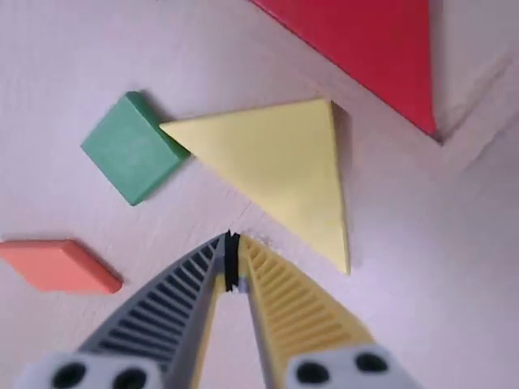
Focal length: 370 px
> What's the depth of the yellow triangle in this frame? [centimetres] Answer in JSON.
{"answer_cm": 14.8}
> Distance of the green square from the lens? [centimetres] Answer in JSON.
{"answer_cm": 15.7}
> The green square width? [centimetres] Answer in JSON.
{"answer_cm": 3.7}
